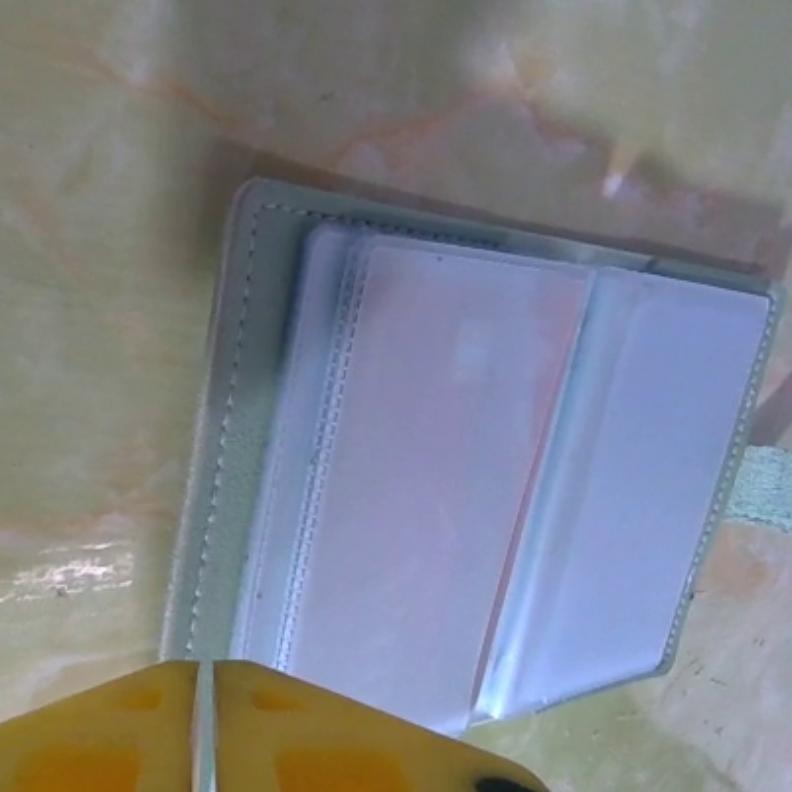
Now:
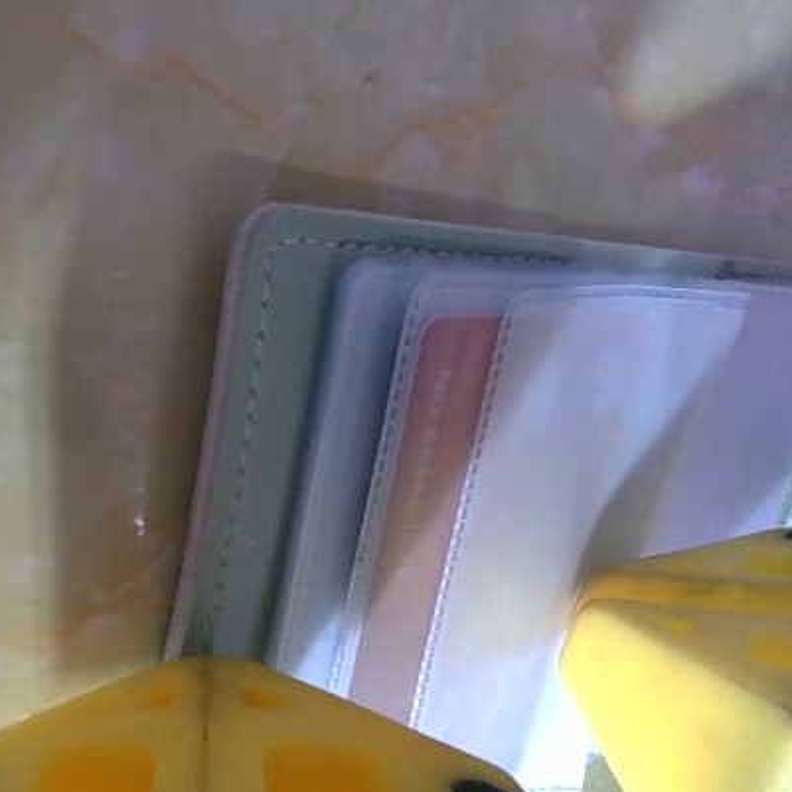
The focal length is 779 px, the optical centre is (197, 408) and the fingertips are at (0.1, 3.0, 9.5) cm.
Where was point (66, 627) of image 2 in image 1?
[86, 520]
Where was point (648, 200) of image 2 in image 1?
[573, 201]
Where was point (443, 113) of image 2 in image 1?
[386, 126]
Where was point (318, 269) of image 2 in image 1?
[291, 229]
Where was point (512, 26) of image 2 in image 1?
[443, 59]
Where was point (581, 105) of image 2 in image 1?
[506, 121]
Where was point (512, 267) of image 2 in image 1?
[446, 242]
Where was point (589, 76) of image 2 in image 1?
[512, 98]
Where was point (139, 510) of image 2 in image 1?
[145, 430]
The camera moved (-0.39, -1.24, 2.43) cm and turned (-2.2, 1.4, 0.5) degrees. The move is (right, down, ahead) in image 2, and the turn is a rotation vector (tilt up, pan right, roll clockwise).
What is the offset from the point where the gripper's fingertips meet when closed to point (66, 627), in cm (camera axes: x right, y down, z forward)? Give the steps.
Match in image 1: (86, 520)
Lens distortion: small
Without the rotation = (86, 520) rotated by (2.2, -1.4, -0.5) degrees = (68, 491)
Disparity in y = 491 - 627 = -136 px
Pixels from centre = 491 - 408 = 83 px
Depth = (focal length * move down - pixels from centre * move ahead) / disparity = (779 * (-1.24) - 83 * 2.43) / (-136) = (-965.96 - 201.69) / (-136) = -1167.65 / (-136) = 8.6 cm
Right of the camera = (x - centre x) * depth / focal length = (66 - 197) * 8.6 / 779 = -1.4 cm
Down from the camera = (y - centre y) * depth / focal length = (627 - 408) * 8.6 / 779 = 2.4 cm
From the fingertips = (right, down, depth) - fingertips = (-1.4, 2.4, 8.6) - (0.1, 3.0, 9.5) = (-1.5, -0.6, -0.9) cm
Between the fingers? yes
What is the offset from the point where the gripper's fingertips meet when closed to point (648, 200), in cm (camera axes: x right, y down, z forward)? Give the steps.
Match in image 1: (573, 201)
Lens distortion: small
Without the rotation = (573, 201) rotated by (2.2, -1.4, -0.5) degrees = (552, 168)
Disparity in x = 552 - 648 = -96 px
Pixels from centre = 552 - 197 = 355 px
Depth = (focal length * move right - pixels from centre * move ahead) / disparity = (779 * (-0.39) - 355 * 2.43) / (-96) = (-303.81 - 862.65) / (-96) = -1166.46 / (-96) = 12.2 cm
Right of the camera = (x - centre x) * depth / focal length = (648 - 197) * 12.2 / 779 = 7.1 cm
Down from the camera = (y - centre y) * depth / focal length = (200 - 408) * 12.2 / 779 = -3.3 cm
From the fingertips = (right, down, depth) - fingertips = (7.1, -3.3, 12.2) - (0.1, 3.0, 9.5) = (7.0, -6.3, 2.7) cm
Between the fingers? no
